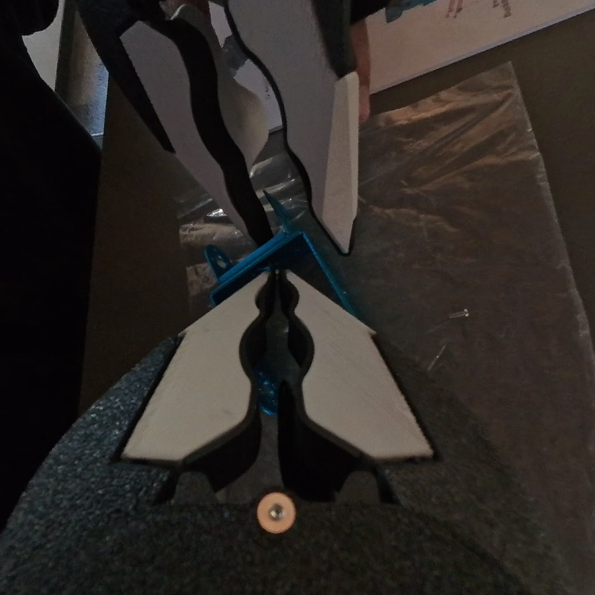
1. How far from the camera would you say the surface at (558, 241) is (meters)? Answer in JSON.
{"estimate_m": 0.132}
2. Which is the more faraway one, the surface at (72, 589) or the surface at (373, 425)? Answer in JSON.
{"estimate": "surface at (373, 425)"}
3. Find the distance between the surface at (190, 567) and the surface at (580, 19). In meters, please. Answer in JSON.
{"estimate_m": 0.215}
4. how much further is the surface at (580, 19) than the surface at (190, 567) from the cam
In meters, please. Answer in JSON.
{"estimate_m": 0.093}
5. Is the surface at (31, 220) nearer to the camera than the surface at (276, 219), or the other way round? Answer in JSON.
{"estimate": "surface at (276, 219)"}
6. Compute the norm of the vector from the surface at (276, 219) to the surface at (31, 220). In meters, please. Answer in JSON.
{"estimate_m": 0.175}
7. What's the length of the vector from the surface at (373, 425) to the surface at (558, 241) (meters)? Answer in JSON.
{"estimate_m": 0.116}
